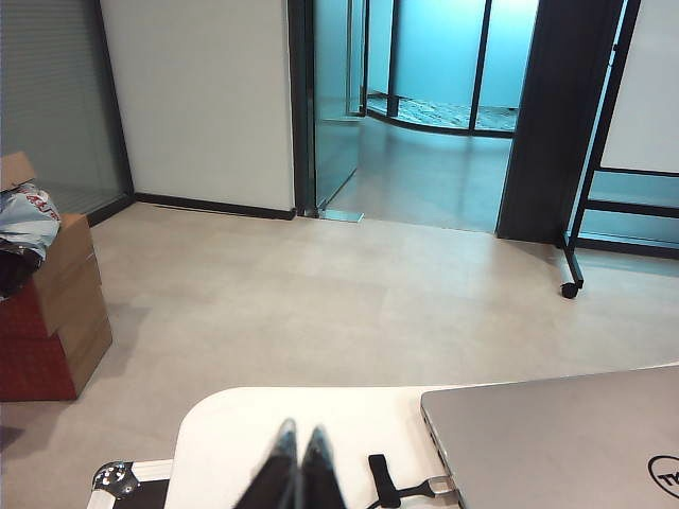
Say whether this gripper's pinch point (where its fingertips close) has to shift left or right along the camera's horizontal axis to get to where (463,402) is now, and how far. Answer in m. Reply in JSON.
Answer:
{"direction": "right", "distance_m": 0.107}

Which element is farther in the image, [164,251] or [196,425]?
[164,251]

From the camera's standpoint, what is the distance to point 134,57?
7.931 feet

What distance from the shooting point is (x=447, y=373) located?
1499 millimetres

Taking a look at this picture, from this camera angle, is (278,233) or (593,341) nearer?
(593,341)

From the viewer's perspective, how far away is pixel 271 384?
1448 mm

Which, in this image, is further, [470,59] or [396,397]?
[470,59]

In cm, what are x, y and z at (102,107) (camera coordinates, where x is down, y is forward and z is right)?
(-76.1, 248.2, -126.2)

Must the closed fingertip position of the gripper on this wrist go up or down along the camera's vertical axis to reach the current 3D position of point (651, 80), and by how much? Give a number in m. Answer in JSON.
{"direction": "up", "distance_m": 0.672}

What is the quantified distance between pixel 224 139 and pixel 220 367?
139.2cm

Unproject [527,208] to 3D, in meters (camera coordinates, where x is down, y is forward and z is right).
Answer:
(-0.229, 2.327, 0.864)

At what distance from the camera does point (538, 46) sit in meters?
2.019

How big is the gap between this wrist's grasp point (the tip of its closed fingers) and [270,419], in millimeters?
346

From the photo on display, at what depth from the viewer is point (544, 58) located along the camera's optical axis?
203.0cm

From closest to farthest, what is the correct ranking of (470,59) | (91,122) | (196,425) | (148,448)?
(196,425), (148,448), (91,122), (470,59)

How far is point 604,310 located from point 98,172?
2455 millimetres

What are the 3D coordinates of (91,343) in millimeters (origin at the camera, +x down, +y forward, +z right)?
(265, 1469, -779)

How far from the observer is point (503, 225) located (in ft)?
7.911

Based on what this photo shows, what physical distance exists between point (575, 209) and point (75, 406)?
2.067 meters

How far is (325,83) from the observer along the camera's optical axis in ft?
8.232

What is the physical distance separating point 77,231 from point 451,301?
1.294m

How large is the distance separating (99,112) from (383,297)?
175.8 cm

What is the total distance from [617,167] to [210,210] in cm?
200.2

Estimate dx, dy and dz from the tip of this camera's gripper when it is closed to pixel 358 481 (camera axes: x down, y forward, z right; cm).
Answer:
(13.2, 26.9, 1.6)

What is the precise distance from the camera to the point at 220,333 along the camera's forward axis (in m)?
1.674

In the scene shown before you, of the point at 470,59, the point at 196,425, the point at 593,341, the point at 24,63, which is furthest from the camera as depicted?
the point at 470,59

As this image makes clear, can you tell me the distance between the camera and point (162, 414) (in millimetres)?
1336
